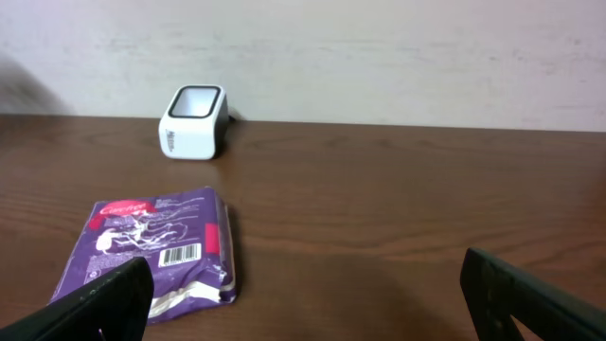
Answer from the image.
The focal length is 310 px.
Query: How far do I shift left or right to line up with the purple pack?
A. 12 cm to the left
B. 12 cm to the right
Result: A
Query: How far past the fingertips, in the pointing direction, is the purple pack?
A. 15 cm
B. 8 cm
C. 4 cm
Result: A
